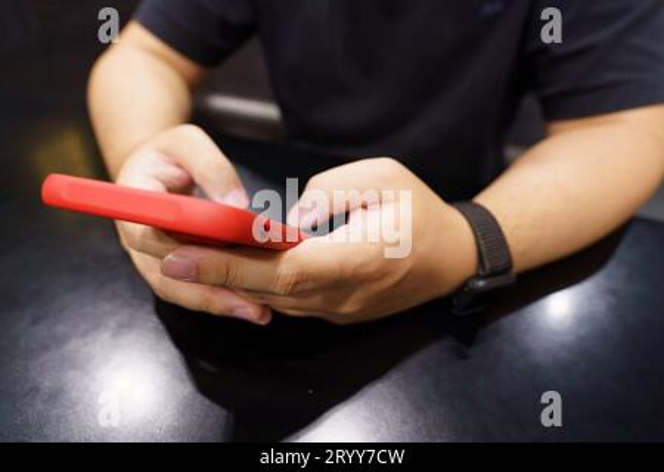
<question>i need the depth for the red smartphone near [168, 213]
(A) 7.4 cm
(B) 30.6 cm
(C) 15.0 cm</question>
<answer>B</answer>
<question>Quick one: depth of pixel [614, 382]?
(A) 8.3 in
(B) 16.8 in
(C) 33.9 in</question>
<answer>B</answer>
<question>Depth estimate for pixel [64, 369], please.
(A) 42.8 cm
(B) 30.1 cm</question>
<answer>A</answer>
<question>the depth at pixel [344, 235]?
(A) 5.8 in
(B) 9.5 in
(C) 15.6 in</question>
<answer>C</answer>
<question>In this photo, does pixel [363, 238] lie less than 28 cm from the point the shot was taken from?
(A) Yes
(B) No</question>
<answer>B</answer>
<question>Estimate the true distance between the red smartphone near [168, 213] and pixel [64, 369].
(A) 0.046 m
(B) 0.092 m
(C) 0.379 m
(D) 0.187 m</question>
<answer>D</answer>
